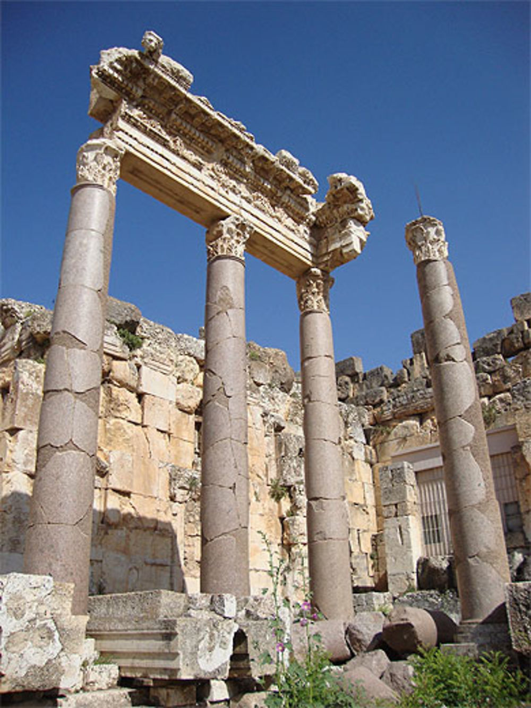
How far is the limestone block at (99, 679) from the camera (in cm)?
643.4
